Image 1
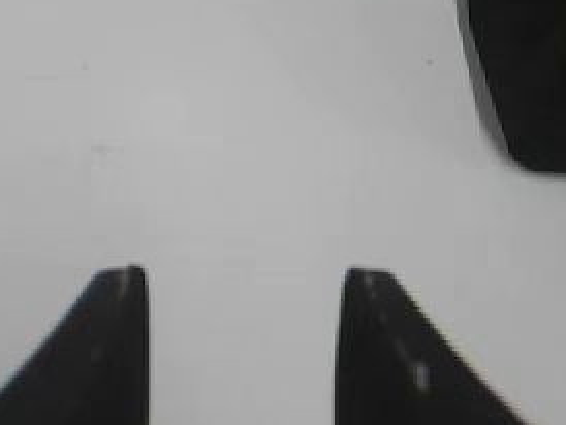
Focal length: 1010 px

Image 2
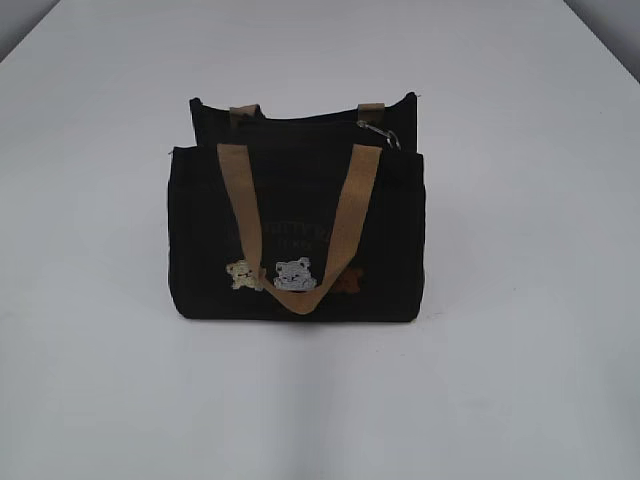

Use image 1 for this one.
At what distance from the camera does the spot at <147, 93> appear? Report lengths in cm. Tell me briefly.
Roughly 43.7 cm.

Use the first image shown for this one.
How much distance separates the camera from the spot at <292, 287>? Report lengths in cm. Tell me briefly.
39.7 cm from the camera.

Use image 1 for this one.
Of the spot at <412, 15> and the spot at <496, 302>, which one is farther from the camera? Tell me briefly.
The spot at <412, 15> is further away.

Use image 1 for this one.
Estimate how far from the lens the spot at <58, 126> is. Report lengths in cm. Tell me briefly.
Approximately 42.5 cm.

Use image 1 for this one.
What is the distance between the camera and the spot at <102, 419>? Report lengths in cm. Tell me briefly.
8.8 cm or so.

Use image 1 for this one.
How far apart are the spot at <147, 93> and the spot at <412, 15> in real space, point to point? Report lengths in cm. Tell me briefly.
Close to 13.3 cm.

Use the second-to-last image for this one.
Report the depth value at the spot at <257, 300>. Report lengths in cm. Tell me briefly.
It's about 39.4 cm away.

